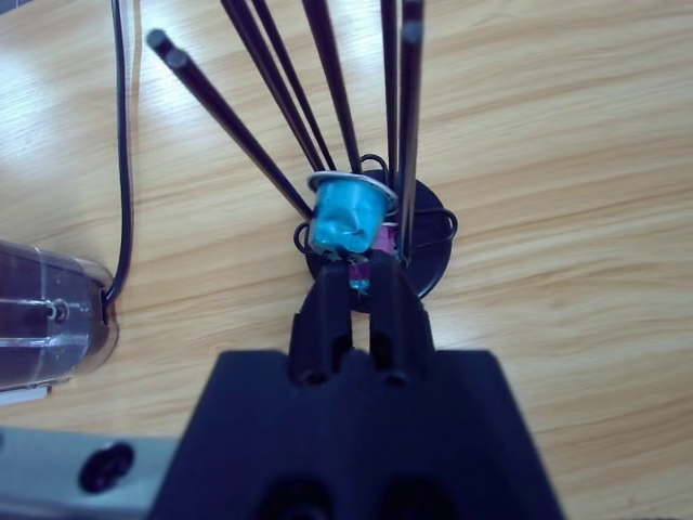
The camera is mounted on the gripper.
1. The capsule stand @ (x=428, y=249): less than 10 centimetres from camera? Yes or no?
no
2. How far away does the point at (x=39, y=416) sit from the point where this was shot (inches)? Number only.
10
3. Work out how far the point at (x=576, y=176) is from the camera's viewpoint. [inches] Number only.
9
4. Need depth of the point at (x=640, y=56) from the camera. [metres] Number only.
0.25
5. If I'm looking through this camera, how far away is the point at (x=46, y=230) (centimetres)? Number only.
28
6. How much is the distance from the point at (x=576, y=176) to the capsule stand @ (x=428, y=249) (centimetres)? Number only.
13
